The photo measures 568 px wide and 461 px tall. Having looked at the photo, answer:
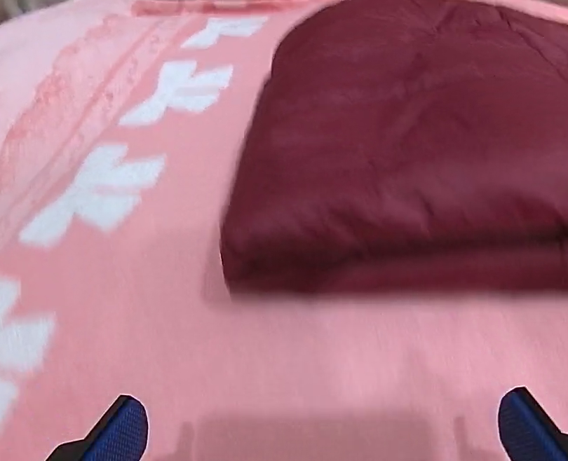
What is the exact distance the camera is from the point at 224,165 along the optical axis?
30.1 cm

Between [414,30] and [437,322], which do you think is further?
[414,30]

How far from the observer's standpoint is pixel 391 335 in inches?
6.82

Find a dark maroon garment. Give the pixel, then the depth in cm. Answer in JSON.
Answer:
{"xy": [460, 149], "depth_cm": 16.0}

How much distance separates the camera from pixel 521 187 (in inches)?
5.73

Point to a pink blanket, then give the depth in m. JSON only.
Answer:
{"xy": [320, 360], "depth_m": 0.171}

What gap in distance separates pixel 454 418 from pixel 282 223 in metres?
0.102

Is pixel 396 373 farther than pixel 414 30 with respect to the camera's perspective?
No

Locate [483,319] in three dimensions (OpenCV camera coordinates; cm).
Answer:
(8.6, 3.7, 16.9)

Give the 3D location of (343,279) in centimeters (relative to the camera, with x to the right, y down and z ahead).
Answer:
(2.6, 2.1, 18.4)

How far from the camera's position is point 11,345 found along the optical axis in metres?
0.203

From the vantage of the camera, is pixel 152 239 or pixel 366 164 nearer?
pixel 366 164

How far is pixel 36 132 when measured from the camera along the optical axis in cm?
38.1

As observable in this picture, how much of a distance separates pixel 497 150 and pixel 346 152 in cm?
6.2

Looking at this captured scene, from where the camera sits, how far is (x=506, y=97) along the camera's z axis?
169 mm

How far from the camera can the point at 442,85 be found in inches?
7.34

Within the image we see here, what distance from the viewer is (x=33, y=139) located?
377 millimetres

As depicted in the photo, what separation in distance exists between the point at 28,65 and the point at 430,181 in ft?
1.597

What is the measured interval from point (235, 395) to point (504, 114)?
0.164 meters
